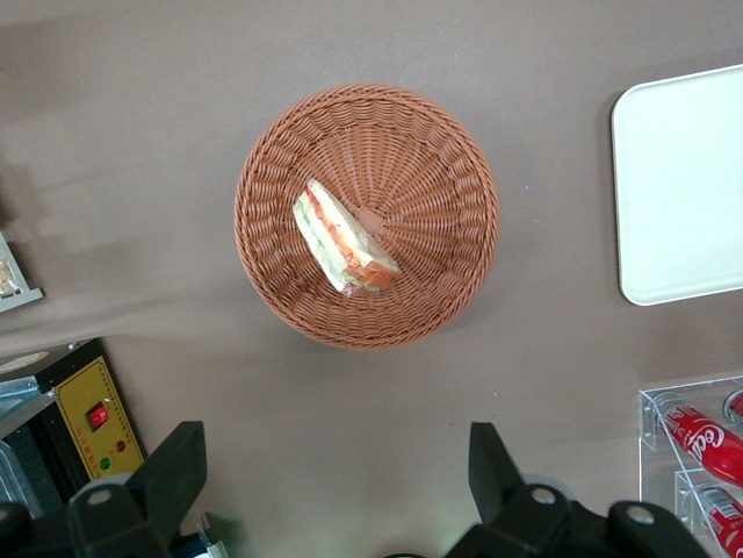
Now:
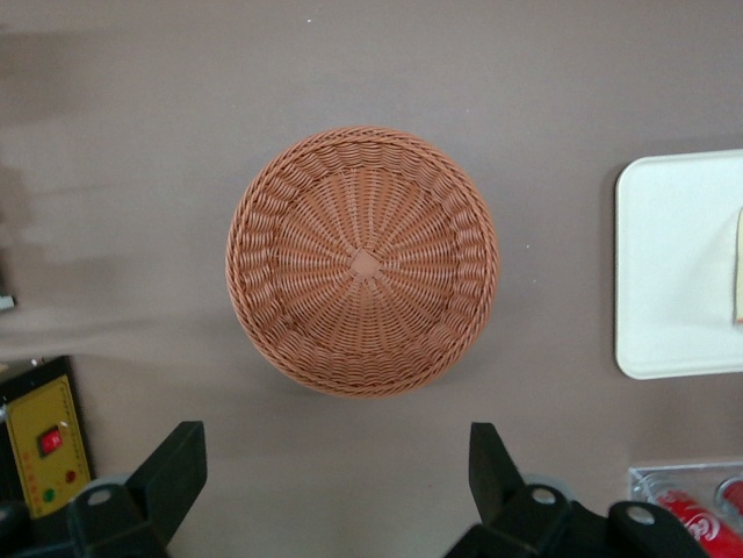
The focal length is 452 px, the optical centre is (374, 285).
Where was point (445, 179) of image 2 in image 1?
[439, 129]
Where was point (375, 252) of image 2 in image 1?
[378, 209]
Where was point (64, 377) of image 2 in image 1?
[100, 358]
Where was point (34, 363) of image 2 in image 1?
[71, 347]
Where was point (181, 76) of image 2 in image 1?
[166, 52]
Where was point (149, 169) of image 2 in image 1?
[148, 150]
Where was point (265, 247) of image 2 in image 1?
[270, 215]
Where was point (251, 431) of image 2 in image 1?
[279, 390]
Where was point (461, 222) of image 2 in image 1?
[459, 170]
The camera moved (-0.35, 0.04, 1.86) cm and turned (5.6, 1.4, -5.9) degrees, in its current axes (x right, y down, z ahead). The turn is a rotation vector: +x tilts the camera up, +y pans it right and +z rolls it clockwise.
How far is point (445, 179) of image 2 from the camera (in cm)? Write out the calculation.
Same point in image 1: (439, 129)
Lens distortion: small
Without the rotation = (439, 129) rotated by (-5.6, -1.4, 5.9) degrees = (439, 184)
Disparity in x = 439 - 445 = -6 px, too small to triangulate
Depth by eye ≈ 47.9 cm
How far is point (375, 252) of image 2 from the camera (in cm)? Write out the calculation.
Same point in image 1: (378, 209)
Lens distortion: small
Without the rotation = (378, 209) rotated by (-5.6, -1.4, 5.9) degrees = (372, 254)
Disparity in x = 372 - 375 = -3 px, too small to triangulate
Depth by eye ≈ 52.2 cm
